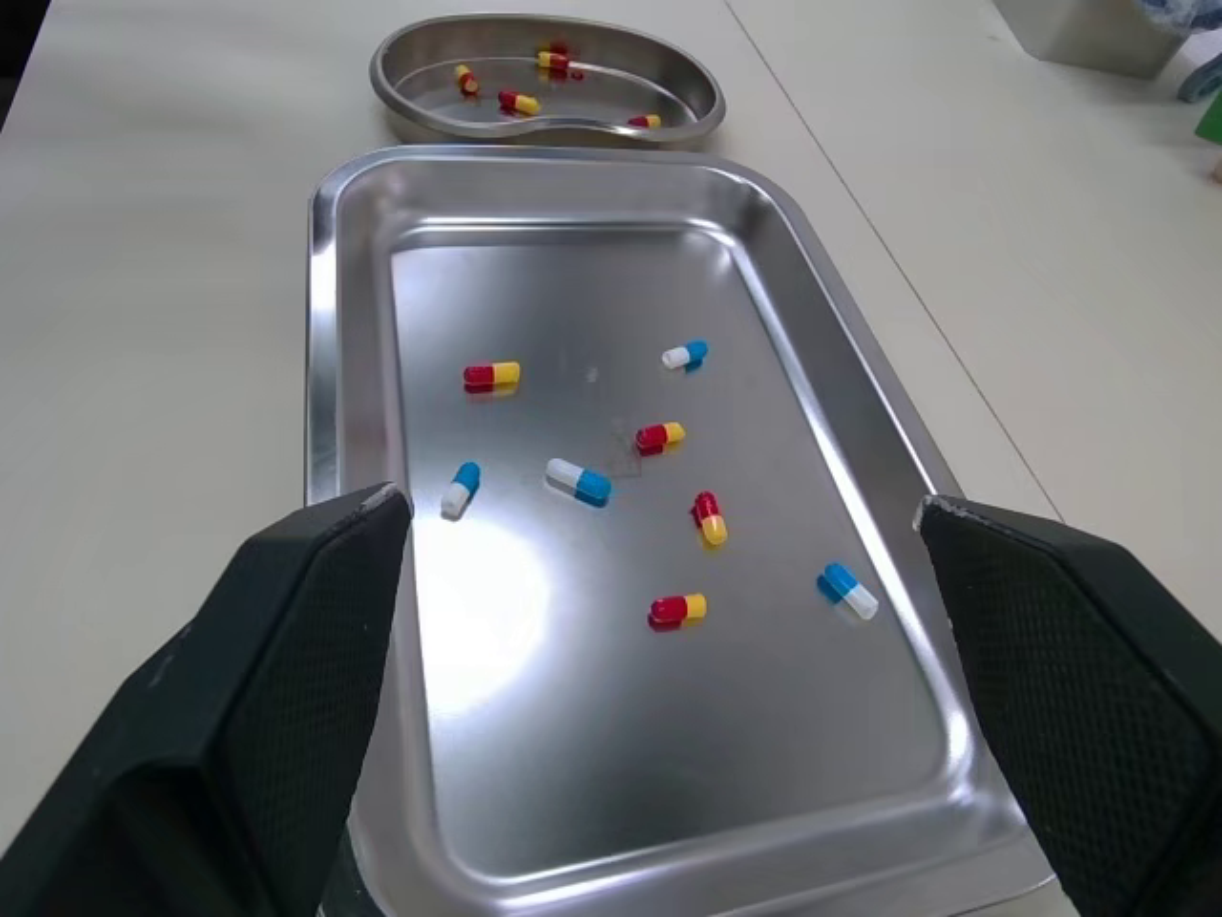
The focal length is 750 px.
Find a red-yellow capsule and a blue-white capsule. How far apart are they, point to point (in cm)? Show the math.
Red-yellow capsule: at (657, 438), depth: about 26.9 cm
Blue-white capsule: at (575, 482), depth: about 25.3 cm
Offset in the image plane: about 3.3 cm
Depth offset = 26.9 - 25.3 = 1.6 cm
Total distance = sqrt(offset in the image plane^2 + depth offset^2) = sqrt(3.3^2 + 1.6^2) = 3.7 cm
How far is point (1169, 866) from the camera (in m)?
0.060
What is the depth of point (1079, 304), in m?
0.373
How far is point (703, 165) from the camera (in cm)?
34.4
